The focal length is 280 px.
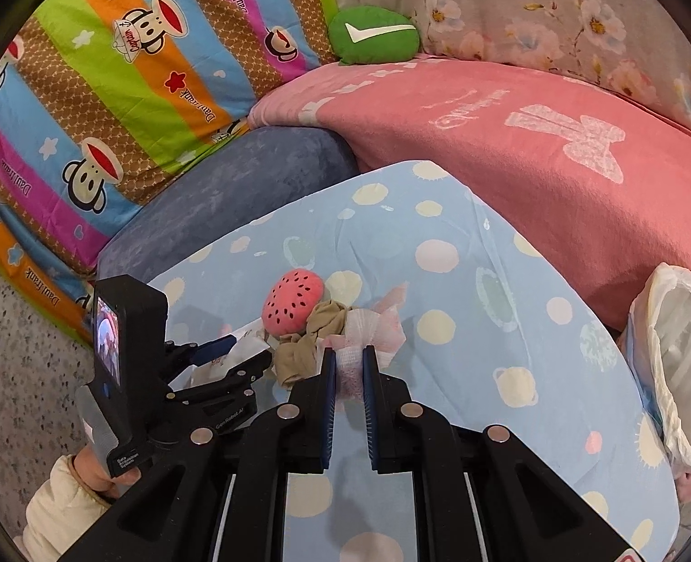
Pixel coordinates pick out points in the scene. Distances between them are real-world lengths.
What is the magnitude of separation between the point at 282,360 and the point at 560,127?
54.4 centimetres

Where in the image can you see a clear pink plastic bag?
(370,332)

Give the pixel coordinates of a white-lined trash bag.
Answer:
(674,345)

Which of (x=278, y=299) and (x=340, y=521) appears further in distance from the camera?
(x=278, y=299)

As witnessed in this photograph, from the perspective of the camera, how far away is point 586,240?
0.281m

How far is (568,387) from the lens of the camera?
0.166 m

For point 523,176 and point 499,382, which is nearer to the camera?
point 499,382

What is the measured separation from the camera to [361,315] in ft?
0.496

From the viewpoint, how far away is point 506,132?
32.9 centimetres

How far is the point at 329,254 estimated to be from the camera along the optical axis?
0.327 meters

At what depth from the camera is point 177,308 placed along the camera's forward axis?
35.4 cm

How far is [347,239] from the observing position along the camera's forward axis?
1.099ft

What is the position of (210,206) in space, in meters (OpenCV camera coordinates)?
(-0.293, -0.164, 0.547)

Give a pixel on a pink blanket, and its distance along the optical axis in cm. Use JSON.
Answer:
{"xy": [529, 155], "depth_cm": 29.9}

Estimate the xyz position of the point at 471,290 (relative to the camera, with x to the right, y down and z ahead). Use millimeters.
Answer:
(120, 9, 250)

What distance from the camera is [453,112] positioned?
0.404 metres

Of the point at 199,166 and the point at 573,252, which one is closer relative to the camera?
the point at 573,252

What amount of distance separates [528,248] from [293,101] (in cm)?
74.1

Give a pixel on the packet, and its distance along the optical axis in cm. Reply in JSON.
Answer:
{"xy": [249, 340], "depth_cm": 26.4}

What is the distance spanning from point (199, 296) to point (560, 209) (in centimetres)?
51.5

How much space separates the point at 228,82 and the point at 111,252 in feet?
2.041
